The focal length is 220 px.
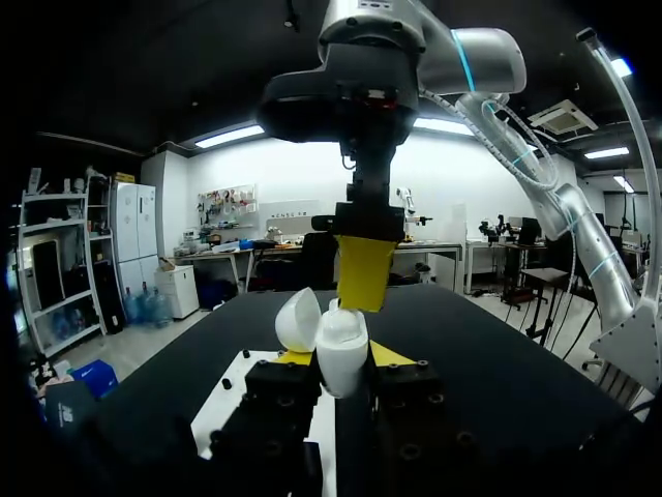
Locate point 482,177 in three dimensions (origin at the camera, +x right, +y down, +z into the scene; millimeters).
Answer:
(2282, -1391, 2949)

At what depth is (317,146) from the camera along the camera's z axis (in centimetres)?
295.3

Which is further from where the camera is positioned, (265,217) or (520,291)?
(265,217)

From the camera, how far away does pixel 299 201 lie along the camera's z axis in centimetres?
302.3

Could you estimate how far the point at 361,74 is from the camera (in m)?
0.092

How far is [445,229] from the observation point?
9.830ft

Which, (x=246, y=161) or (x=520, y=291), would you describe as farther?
(x=246, y=161)

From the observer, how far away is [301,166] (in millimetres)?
2982

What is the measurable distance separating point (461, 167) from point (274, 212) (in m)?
3.031

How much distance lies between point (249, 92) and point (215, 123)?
70.2cm

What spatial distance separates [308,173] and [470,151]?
269.5 cm

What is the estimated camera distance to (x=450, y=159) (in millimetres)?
2940

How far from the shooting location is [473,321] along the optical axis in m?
0.399

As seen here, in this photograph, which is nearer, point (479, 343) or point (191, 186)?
point (479, 343)

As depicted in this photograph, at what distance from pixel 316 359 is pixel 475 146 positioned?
411.5 centimetres

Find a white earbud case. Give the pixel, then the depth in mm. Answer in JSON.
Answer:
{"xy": [340, 347], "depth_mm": 83}

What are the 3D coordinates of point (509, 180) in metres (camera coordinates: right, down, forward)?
(2.941, -1.442, 2.928)

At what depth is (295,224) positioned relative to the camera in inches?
120.15
